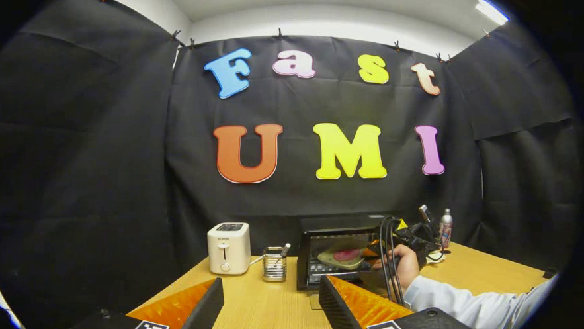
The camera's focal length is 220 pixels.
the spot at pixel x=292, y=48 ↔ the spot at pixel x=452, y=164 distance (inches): 43.8
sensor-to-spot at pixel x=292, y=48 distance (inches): 40.4
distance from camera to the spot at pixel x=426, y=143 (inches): 35.8
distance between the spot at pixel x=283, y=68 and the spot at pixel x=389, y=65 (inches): 24.5
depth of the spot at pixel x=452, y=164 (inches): 35.4
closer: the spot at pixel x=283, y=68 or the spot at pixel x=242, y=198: spot at pixel x=242, y=198
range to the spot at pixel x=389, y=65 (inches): 40.4
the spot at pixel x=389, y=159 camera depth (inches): 35.9
